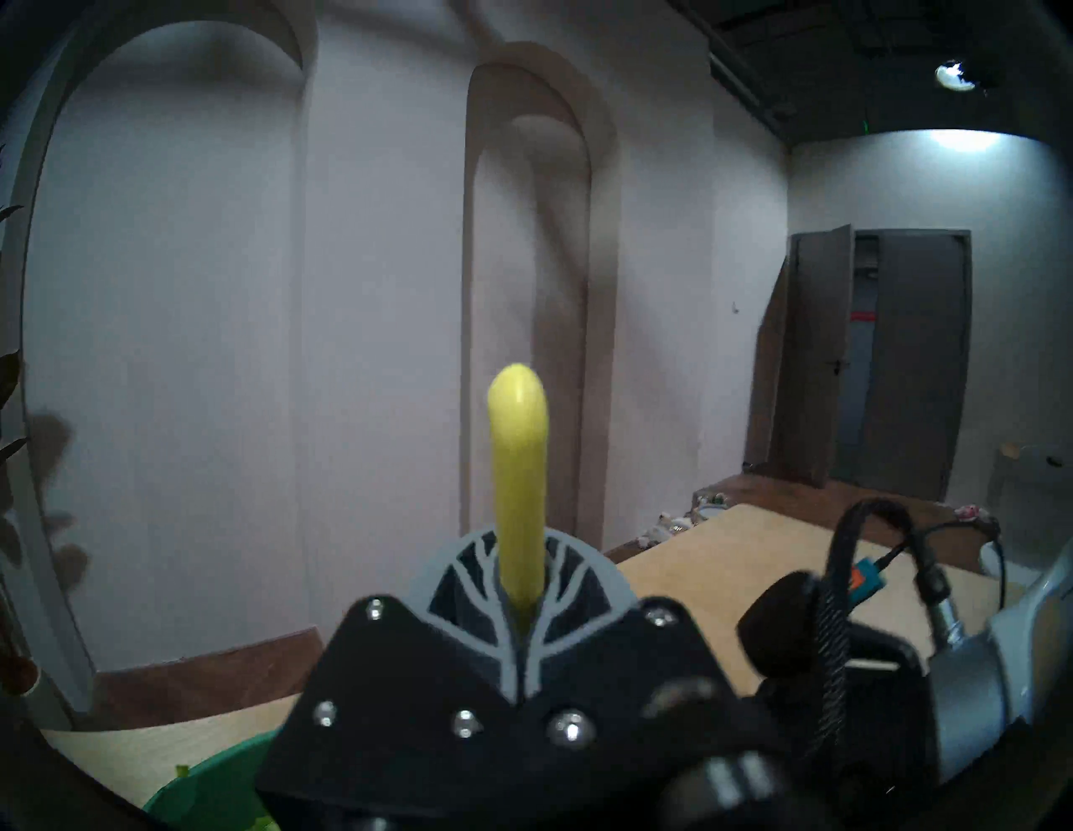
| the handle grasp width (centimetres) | 1.1 |
